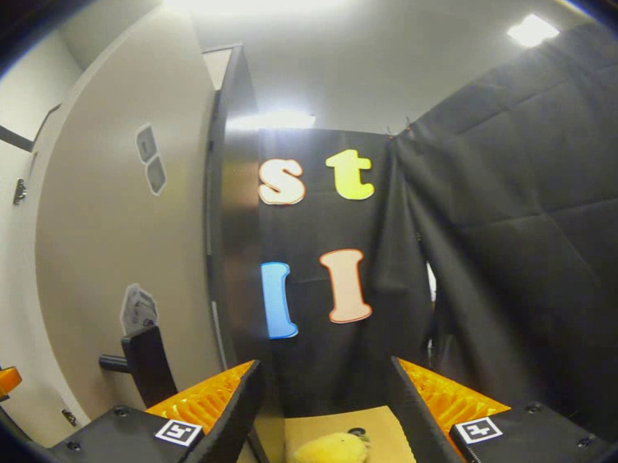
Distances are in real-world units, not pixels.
The distance separating the spot at pixel (381, 269) and the spot at pixel (302, 314) is roughly 0.38m.
The z-distance from the camera to the spot at pixel (416, 205) is 1.06m.
The range from the camera to the spot at pixel (426, 257) is 0.98m.
